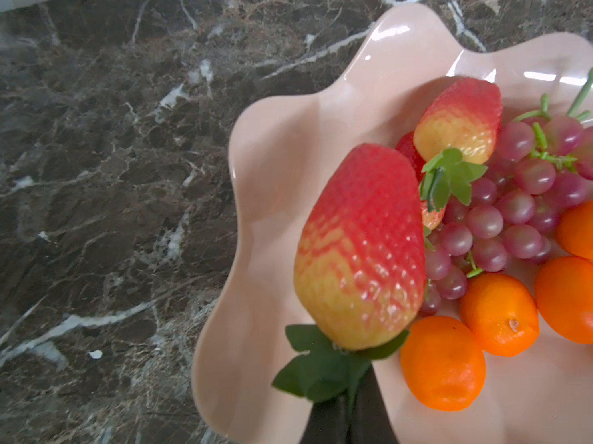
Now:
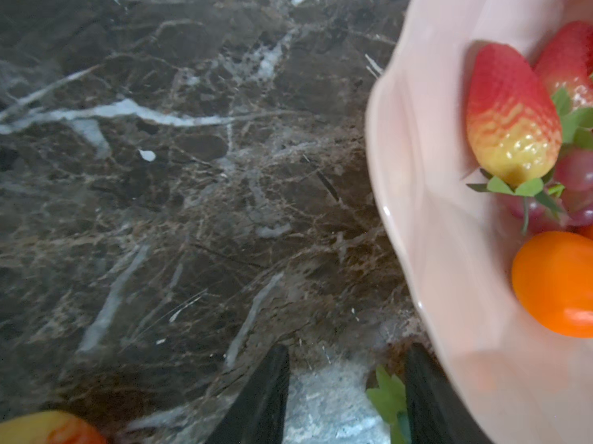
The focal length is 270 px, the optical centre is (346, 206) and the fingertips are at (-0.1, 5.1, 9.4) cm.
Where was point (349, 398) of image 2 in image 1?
out of view
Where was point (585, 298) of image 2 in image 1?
[441, 385]
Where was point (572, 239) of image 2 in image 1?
[435, 329]
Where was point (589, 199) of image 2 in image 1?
[452, 279]
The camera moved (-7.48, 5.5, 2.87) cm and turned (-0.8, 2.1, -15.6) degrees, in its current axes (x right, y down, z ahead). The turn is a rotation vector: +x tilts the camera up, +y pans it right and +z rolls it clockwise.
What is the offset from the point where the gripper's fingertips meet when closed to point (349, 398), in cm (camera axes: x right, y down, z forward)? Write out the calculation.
Same point in image 1: out of view, so can't triangulate
Depth by eye ≈ 12.0 cm
Right of the camera ≈ 0.1 cm
Down from the camera ≈ 8.0 cm
From the fingertips = (right, down, depth) − fingertips = (0.1, 8.0, 12.0) − (-0.1, 5.1, 9.4) = (0.2, 2.9, 2.6) cm
Between the fingers? no
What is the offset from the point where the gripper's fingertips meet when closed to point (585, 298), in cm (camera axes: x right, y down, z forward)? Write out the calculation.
Same point in image 1: (441, 385)
Lens distortion: small
Without the rotation = (441, 385) rotated by (0.8, -2.1, 15.6) degrees = (379, 395)
Shift in x = 379 − 585 = -206 px
Pixels from centre = 379 − 346 = 33 px
Depth = (focal length × move right − pixels from centre × move ahead) / shift = (270 × (-7.48) − 33 × 2.87) / (-206) = (-2019.6 − 94.71) / (-206) = -2114.31 / (-206) = 10.3 cm
Right of the camera ≈ 9.2 cm
Down from the camera ≈ 3.3 cm
From the fingertips = (right, down, depth) − fingertips = (9.2, 3.3, 10.3) − (-0.1, 5.1, 9.4) = (9.3, -1.8, 0.9) cm
Between the fingers? no
